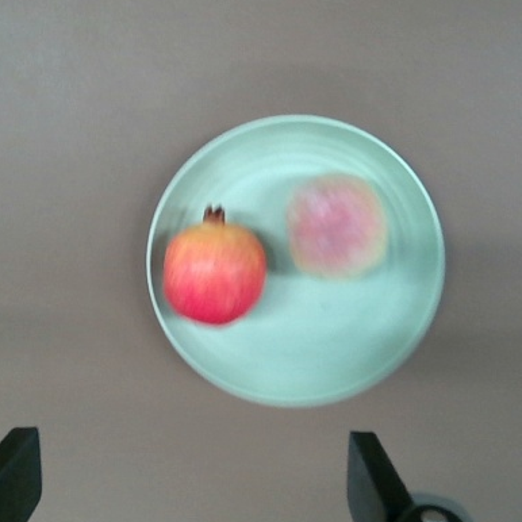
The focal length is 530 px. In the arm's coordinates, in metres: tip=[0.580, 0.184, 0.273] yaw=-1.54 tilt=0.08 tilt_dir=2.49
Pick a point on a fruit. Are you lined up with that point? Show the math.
Fruit: pixel (217, 257)
Spot straight below the gripper: (228, 292)
Gap right in the image ≈ -0.007 m
Gap up in the image ≈ 0.023 m
Image right, in the arm's axes = (cos(yaw), sin(yaw)) = (cos(-1.54), sin(-1.54)) = (0.031, -1.000)
Image up, in the arm's axes = (-sin(yaw), cos(yaw)) = (1.000, 0.031)
Move = gap right × image right + gap up × image up = -0.007 × (0.031, -1.000) + 0.023 × (1.000, 0.031) = (0.023, 0.008) m
Target = tip + move = (0.580, 0.184) + (0.023, 0.008) = (0.603, 0.192) m
Length of the move = √(0.023² + 0.008²) = 0.024 m
Lined up (within 0.02 m)? 0.024 ≥ 0.02, so no
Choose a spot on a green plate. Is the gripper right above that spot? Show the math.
Green plate: pixel (318, 341)
Spot straight below the gripper: (228, 292)
Gap right in the image ≈ 0.069 m
Gap up in the image ≈ -0.061 m
Image right, in the arm's axes = (cos(yaw), sin(yaw)) = (cos(-1.54), sin(-1.54)) = (0.031, -1.000)
Image up, in the arm's axes = (-sin(yaw), cos(yaw)) = (1.000, 0.031)
Move = gap right × image right + gap up × image up = 0.069 × (0.031, -1.000) + (-0.061) × (1.000, 0.031) = (-0.059, -0.071) m
Target = tip + move = (0.580, 0.184) + (-0.059, -0.071) = (0.521, 0.113) m
Length of the move = √((-0.059)² + (-0.071)²) = 0.092 m
Lined up (within 0.02 m)? 0.092 ≥ 0.02, so no
